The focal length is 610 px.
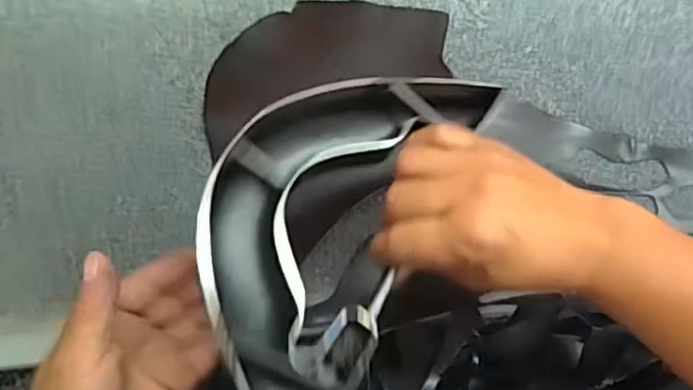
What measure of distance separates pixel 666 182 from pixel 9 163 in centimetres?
51.3

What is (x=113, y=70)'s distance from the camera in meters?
0.533

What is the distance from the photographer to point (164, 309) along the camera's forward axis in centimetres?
39.2

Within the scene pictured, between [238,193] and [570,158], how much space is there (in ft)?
0.863

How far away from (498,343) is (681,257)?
16.0cm

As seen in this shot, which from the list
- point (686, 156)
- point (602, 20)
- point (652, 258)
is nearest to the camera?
point (652, 258)

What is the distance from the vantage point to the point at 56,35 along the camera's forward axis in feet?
1.803

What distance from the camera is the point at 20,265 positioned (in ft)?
1.594

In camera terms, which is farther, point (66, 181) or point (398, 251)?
point (66, 181)

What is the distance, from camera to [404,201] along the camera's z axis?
31.7cm

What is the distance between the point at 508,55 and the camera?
496 millimetres

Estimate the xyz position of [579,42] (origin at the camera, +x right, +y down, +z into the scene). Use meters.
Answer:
(0.194, -0.126, 0.493)

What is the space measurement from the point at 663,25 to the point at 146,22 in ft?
1.409

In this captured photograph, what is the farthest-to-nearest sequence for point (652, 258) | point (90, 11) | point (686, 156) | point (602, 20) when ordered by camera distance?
point (90, 11) > point (602, 20) > point (686, 156) > point (652, 258)

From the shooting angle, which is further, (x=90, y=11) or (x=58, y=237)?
(x=90, y=11)

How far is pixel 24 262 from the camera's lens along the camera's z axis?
48.6 cm

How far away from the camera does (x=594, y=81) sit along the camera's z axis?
48.3cm

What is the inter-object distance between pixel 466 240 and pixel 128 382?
212mm

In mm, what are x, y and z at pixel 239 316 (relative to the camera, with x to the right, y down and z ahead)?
(-55, 65, 332)

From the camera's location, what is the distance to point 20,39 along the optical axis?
55.3cm

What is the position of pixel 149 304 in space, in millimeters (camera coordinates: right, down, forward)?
(-116, 66, 381)

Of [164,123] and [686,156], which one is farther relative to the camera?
[164,123]
